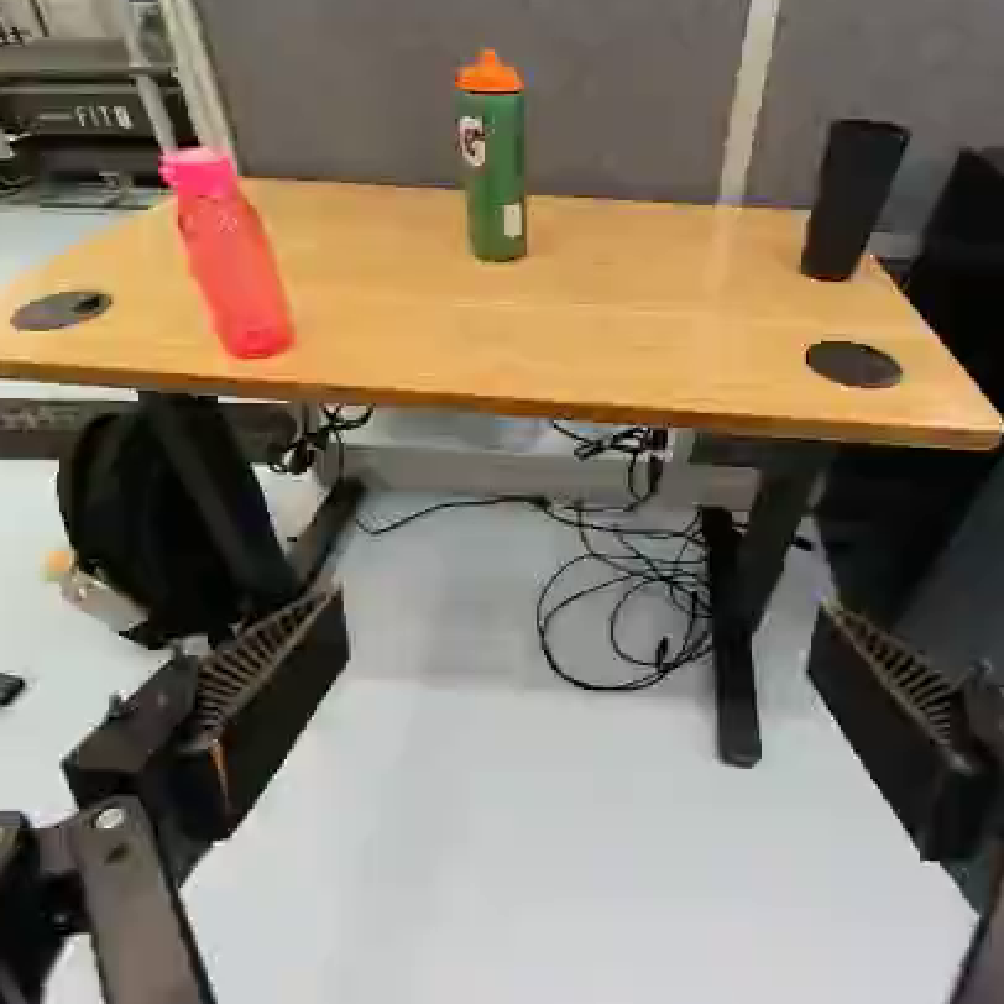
To guide a person at the camera from the black cup to the pink bottle at pixel (236,268), do I say go left or right?
left
When swapping the pink bottle at pixel (236,268) and the green bottle at pixel (498,169), which object travels toward the right of the frame: the green bottle at pixel (498,169) or the pink bottle at pixel (236,268)?
the pink bottle
Which direction would be a mistaken instruction for sliding from the black cup over to the green bottle at pixel (498,169) in this image, left or right?
right
